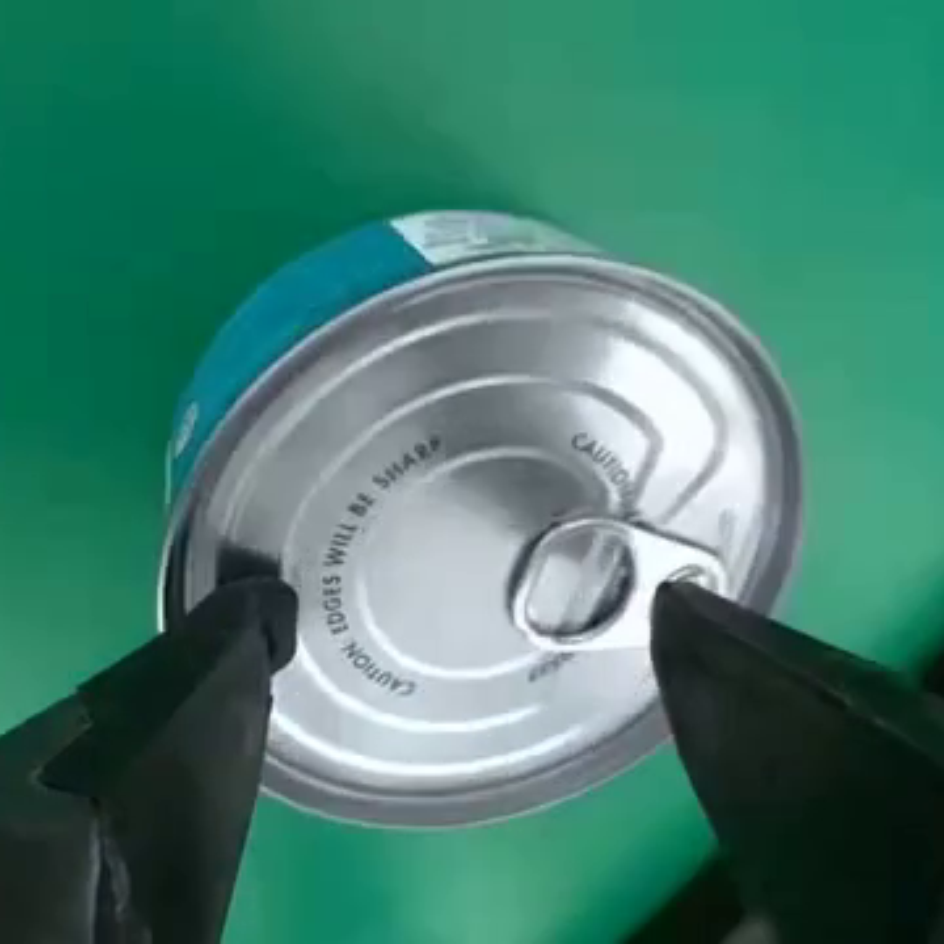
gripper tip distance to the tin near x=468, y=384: 0.030m.
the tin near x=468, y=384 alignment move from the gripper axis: 0.001m left, 0.029m up.
